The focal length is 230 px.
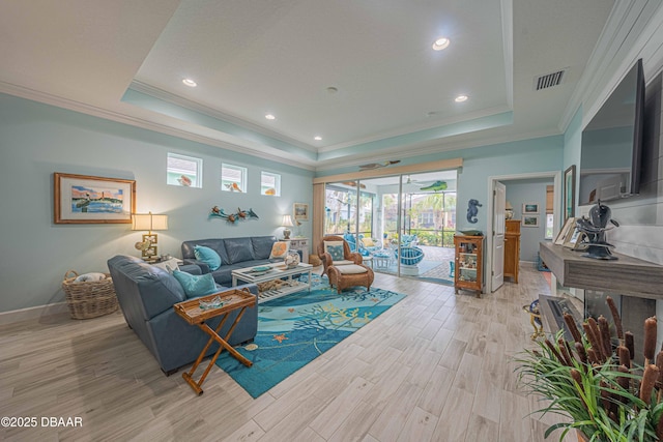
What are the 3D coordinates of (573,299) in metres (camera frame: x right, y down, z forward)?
(2.88, 0.94, 2.79)

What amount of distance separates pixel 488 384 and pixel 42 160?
5481 mm

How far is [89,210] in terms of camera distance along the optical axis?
3.30 m

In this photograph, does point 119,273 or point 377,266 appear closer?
point 119,273

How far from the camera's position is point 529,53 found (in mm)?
2041

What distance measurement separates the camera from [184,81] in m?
3.08

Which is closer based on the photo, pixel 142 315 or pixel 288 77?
pixel 142 315

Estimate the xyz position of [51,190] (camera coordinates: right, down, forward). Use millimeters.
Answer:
(-3652, -392, 3051)

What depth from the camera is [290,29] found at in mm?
2189

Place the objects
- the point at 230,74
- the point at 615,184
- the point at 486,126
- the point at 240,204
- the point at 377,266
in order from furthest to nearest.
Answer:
the point at 377,266, the point at 240,204, the point at 486,126, the point at 230,74, the point at 615,184

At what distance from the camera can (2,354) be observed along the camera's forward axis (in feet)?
7.16

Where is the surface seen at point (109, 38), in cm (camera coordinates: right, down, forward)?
(-193, -158, 203)

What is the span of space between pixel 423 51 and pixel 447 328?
312 centimetres

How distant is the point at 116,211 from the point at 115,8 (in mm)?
2792

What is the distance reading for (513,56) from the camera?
2.11 m

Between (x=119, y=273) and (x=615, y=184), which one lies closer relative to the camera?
(x=615, y=184)

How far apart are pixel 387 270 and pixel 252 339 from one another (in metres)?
3.85

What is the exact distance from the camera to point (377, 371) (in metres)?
2.04

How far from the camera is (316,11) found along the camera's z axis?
78.1 inches

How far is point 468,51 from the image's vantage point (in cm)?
242

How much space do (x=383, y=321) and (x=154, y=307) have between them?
244 centimetres

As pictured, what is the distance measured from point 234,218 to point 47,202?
251cm

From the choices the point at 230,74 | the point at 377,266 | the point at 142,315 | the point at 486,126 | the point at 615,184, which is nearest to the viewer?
the point at 615,184
